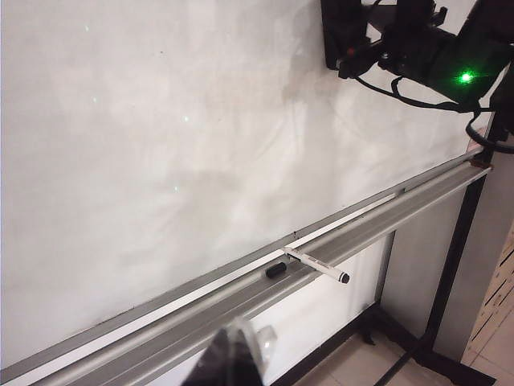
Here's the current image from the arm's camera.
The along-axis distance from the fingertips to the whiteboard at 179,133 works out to 31.4 cm.
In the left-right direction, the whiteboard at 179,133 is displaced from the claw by 8.6 cm to the left.
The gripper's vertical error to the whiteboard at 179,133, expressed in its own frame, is 5.5 cm down.
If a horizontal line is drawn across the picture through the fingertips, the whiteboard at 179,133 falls above it.
